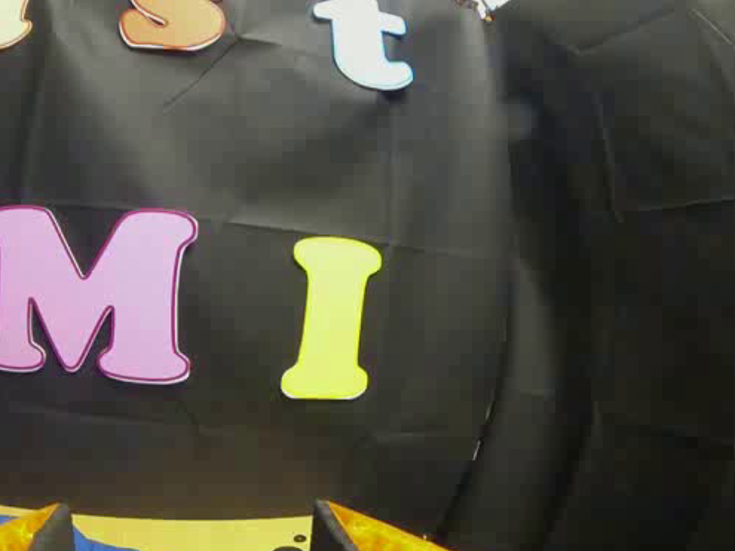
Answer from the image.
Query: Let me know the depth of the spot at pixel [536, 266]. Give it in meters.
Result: roughly 1.02 meters
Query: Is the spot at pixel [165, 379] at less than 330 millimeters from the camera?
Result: no
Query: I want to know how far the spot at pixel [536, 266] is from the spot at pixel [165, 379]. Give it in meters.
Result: roughly 0.81 meters
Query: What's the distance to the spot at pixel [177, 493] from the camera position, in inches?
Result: roughly 29 inches
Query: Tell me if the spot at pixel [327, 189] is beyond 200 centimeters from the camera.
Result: no
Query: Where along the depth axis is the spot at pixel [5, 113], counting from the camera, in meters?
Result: roughly 0.64 meters
